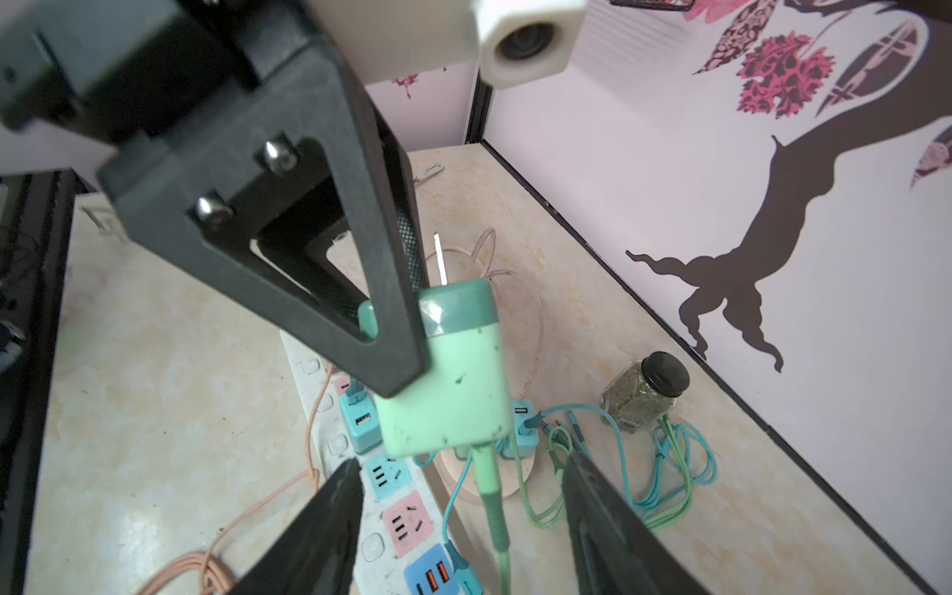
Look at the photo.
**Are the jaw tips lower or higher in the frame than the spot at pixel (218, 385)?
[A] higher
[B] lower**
[B] lower

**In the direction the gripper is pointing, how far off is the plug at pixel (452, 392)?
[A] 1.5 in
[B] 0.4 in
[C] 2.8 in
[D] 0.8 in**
[B] 0.4 in

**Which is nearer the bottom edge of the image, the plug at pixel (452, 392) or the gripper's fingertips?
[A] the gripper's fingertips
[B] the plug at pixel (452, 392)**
[A] the gripper's fingertips

